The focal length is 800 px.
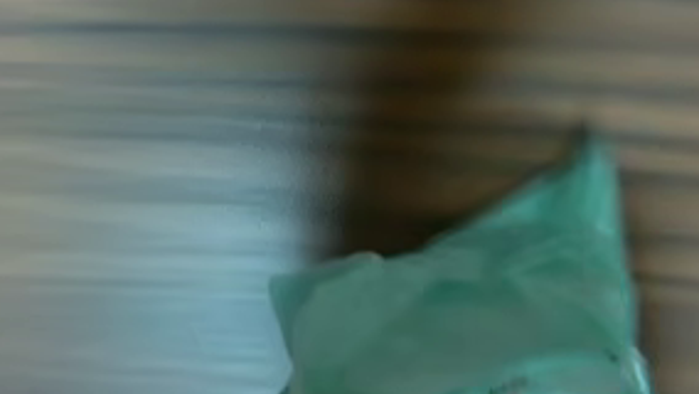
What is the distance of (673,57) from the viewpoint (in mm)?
101

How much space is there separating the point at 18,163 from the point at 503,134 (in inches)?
2.72

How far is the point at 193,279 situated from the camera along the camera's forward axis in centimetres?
12.4

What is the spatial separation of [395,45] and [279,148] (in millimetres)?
22

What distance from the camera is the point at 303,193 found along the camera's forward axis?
0.115m

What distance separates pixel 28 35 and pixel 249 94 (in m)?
0.030

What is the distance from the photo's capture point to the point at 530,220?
110 millimetres

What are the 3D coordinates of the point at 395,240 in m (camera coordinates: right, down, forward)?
(0.007, 0.006, 0.118)

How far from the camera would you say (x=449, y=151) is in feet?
0.361

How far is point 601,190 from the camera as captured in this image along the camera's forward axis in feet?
0.364

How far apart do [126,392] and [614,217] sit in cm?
8.6

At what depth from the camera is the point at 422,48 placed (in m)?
0.102

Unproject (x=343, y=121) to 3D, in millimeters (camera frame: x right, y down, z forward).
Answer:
(-1, -10, 109)

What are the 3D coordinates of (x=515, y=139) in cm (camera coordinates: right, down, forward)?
(2.2, -0.8, 10.9)

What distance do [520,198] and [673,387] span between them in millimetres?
46

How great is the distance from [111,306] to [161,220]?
0.020 m

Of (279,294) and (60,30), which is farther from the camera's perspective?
(279,294)

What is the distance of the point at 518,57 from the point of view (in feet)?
0.336

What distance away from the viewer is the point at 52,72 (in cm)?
10.7
